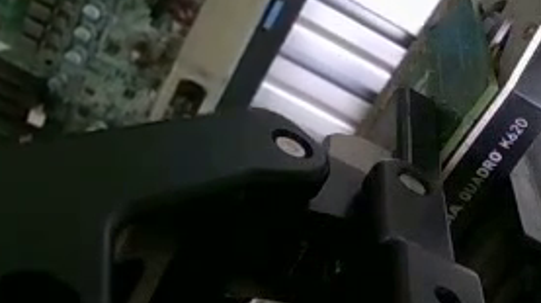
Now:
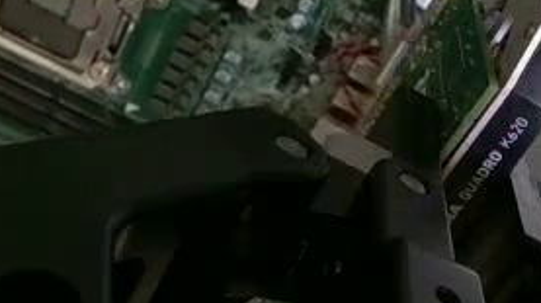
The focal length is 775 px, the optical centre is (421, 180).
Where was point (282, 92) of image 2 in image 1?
[157, 30]
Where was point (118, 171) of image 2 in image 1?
on the gripper
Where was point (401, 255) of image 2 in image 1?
on the gripper
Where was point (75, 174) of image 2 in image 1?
on the gripper
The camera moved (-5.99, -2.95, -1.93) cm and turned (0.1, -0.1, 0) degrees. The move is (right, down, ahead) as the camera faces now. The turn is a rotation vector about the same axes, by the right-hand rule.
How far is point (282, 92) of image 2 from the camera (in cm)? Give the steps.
Match in image 1: (157, 30)
Lens distortion: small
Without the rotation = (157, 30) rotated by (-0.1, 0.1, 0) degrees = (159, 31)
Disparity in x = 159 - 282 = -123 px
Pixels from centre = 159 - 421 = -262 px
Depth = (focal length × move right - pixels from centre × move ahead) / disparity = (775 × (-5.99) - (-262) × (-1.93)) / (-123) = (-4642.25 - 505.66) / (-123) = -5147.91 / (-123) = 41.9 cm
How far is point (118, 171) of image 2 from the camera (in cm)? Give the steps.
Match in image 1: it moves with the camera, so can't triangulate
Depth ≈ 8.5 cm
